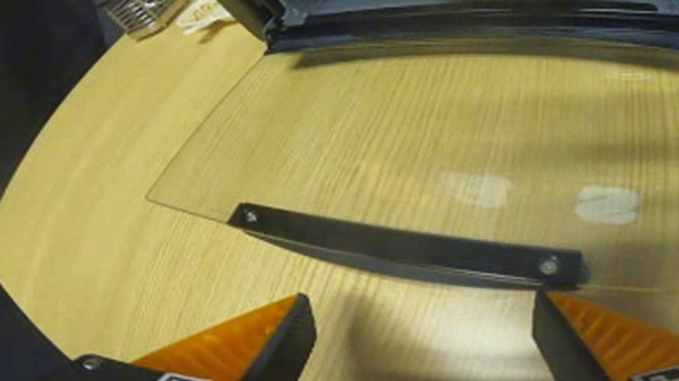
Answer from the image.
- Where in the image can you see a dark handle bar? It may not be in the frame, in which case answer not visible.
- (410, 248)
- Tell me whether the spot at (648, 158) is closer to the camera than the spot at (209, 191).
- Yes
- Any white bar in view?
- No
